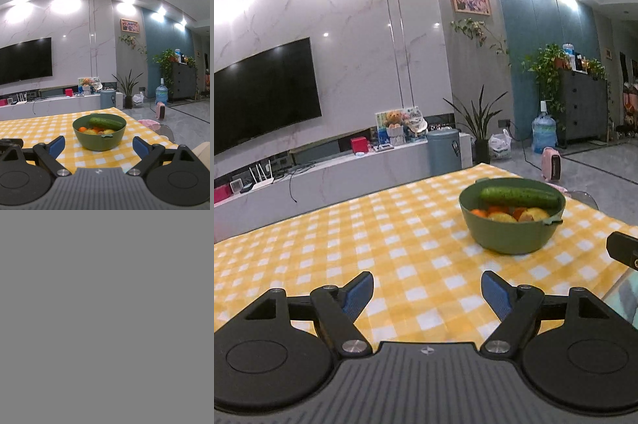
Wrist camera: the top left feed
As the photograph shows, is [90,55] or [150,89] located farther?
[150,89]

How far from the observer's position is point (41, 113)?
1.757 m

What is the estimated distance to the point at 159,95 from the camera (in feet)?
7.527

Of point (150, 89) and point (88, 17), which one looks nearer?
point (88, 17)

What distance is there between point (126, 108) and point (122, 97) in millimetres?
252

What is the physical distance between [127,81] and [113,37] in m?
0.918

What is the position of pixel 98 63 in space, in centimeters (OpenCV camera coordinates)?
(-11.2, -75.3, 212.1)

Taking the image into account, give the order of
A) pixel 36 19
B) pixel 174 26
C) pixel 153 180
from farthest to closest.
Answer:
pixel 174 26 → pixel 36 19 → pixel 153 180

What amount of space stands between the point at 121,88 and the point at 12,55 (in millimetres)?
2165

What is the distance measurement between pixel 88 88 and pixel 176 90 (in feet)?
6.397

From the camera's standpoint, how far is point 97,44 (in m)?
2.027

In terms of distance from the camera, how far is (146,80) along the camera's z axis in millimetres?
2497

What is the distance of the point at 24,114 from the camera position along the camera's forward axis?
5.450 feet

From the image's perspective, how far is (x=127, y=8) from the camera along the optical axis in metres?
2.021

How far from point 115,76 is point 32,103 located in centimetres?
157.2

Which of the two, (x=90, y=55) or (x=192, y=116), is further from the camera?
(x=90, y=55)

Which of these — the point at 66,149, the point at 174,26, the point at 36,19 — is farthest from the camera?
the point at 174,26

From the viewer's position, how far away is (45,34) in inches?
66.48

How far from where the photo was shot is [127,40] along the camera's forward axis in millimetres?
2176

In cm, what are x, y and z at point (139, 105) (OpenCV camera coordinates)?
(67.8, 0.2, 229.7)

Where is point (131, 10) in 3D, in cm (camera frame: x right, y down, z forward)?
(60.1, -210.8, 204.7)

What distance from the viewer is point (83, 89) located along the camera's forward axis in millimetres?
2040

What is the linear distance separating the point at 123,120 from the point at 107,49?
2.000 m
